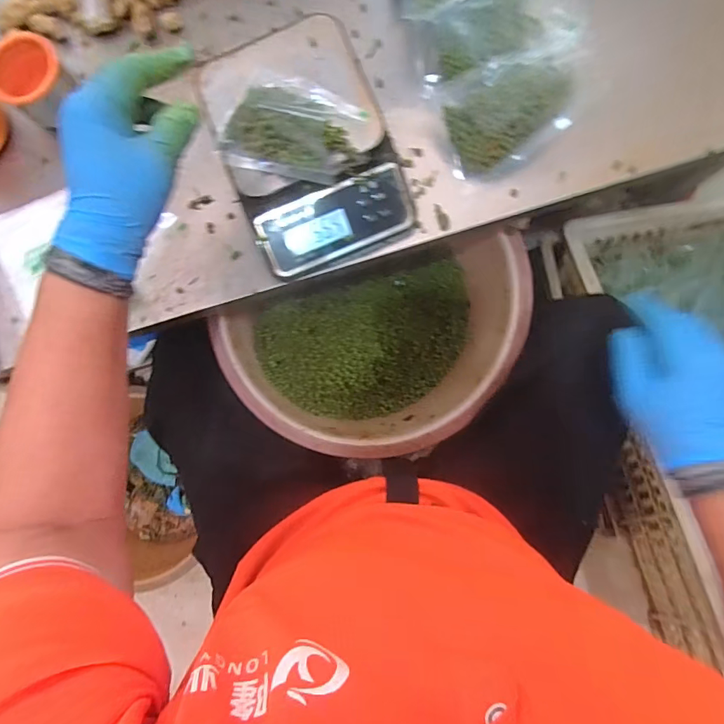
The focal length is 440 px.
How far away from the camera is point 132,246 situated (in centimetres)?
28.7

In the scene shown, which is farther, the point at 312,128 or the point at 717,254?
the point at 717,254

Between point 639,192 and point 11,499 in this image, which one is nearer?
point 11,499

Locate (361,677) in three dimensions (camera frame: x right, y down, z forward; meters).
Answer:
(0.000, 0.134, 0.187)

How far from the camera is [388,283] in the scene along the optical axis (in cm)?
61.3

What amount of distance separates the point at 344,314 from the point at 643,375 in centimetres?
34.3

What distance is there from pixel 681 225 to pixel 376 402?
0.491 meters

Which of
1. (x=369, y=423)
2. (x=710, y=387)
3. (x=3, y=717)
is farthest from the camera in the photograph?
(x=369, y=423)

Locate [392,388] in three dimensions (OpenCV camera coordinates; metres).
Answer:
(0.042, 0.037, 0.620)

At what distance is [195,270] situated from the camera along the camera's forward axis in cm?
44.9

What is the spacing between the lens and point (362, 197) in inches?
16.55

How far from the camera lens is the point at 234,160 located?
0.405 metres

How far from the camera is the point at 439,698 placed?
18.3 centimetres

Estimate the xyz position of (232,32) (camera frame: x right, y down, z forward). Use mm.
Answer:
(-141, -358, 482)

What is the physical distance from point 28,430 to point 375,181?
0.337m

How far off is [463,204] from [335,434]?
285mm

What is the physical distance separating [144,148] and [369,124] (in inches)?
7.86

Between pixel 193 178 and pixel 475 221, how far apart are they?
0.945 feet

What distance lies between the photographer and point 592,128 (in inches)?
17.38

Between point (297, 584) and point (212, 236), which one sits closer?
point (297, 584)

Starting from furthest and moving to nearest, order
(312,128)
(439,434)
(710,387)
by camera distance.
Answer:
(439,434) > (312,128) > (710,387)

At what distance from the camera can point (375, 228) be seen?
0.429 m

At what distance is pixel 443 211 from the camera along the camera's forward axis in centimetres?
43.8
